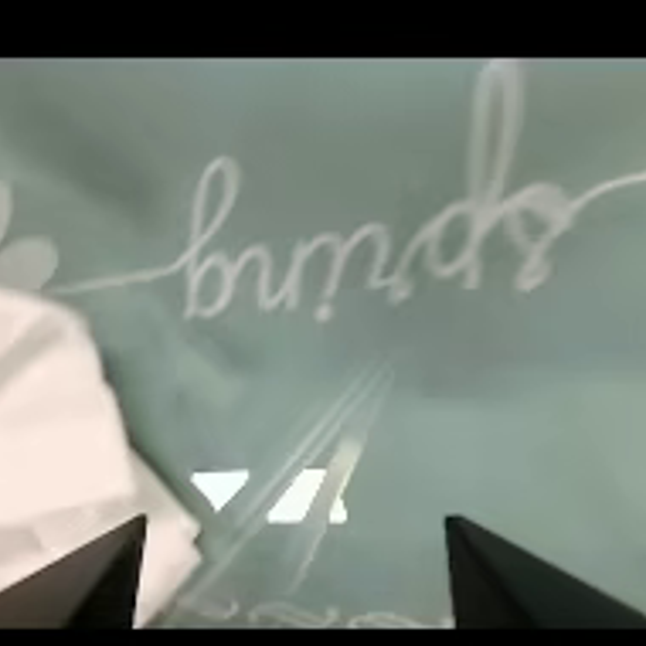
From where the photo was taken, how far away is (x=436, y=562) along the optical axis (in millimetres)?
215

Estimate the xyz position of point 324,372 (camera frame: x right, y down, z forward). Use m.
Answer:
(0.000, 0.013, 0.204)

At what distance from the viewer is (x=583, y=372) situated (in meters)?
0.176

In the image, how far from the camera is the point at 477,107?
16.2cm

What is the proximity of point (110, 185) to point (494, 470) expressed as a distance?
0.124m

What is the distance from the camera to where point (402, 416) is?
0.200 m

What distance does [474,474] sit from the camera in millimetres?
199

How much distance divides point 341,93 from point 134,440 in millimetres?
127

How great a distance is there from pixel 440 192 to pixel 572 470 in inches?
2.90

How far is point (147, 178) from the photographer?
7.94 inches

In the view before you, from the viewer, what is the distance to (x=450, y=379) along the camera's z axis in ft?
0.624

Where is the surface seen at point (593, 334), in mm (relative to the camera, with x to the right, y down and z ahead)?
(58, 3, 171)

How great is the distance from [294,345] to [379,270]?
3.3 centimetres

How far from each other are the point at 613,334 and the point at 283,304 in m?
0.079

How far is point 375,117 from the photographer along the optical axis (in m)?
0.172

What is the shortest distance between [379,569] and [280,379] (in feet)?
0.213

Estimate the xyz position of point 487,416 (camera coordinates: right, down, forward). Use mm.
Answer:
(40, 23, 190)

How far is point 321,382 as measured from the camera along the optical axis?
0.675 feet

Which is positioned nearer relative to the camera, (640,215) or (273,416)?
(640,215)
